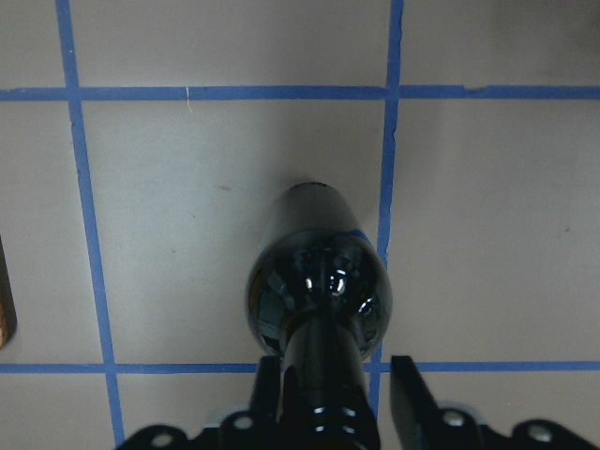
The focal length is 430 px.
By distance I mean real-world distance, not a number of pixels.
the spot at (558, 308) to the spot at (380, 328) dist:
10 in
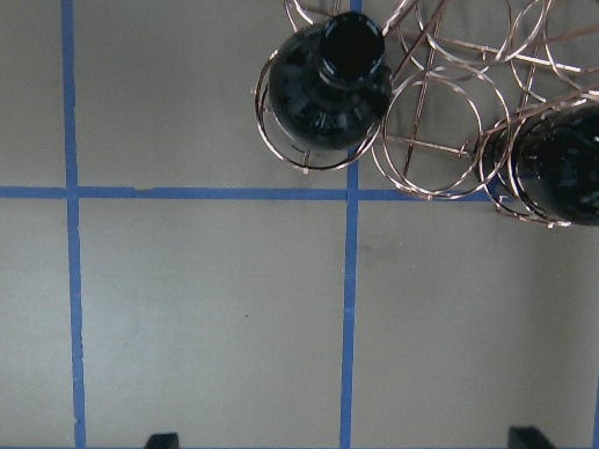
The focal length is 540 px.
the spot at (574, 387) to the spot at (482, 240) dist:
6 in
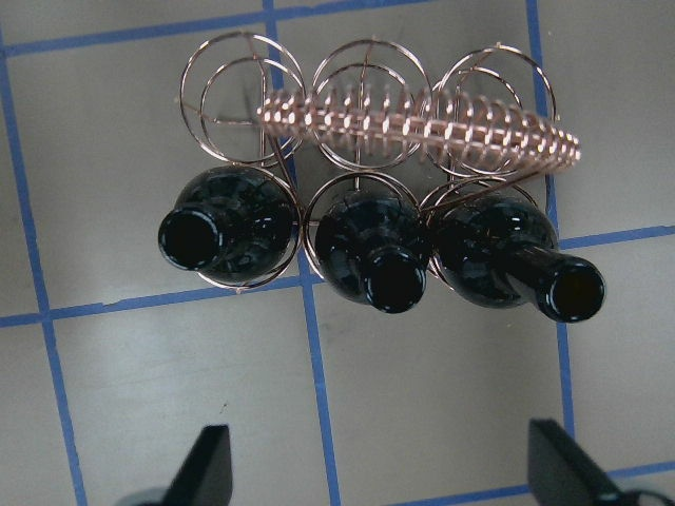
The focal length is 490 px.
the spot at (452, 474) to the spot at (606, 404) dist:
7 in
